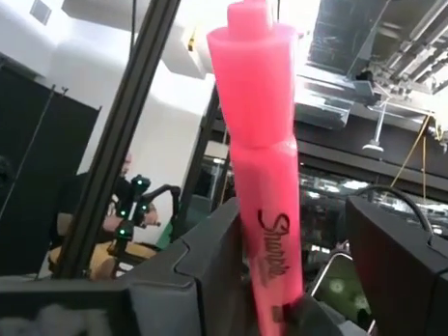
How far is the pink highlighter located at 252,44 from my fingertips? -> About 6.4 cm
